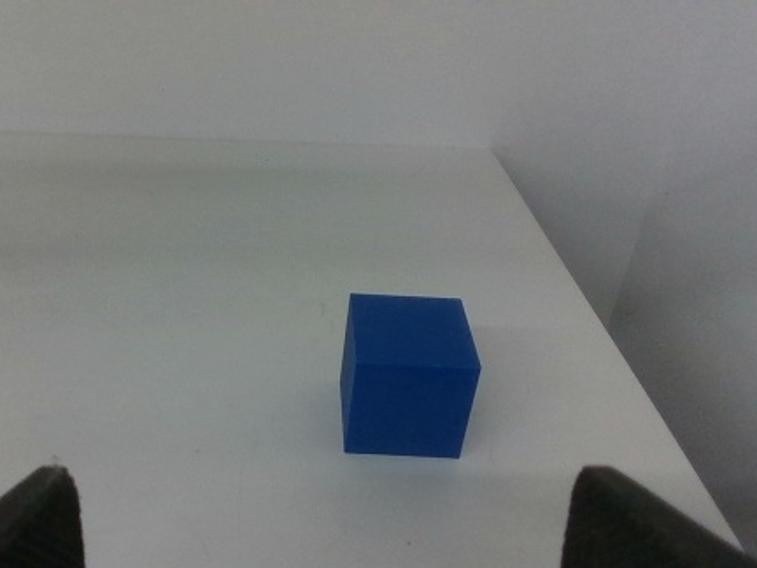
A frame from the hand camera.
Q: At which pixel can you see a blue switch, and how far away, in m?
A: This image doesn't seem to have a blue switch in it.
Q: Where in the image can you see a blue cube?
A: <410, 372>
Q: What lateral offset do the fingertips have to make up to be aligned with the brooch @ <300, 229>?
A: I can't spot any brooch.
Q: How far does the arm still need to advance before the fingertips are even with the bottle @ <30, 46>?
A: I don't see the bottle anywhere in the frame.
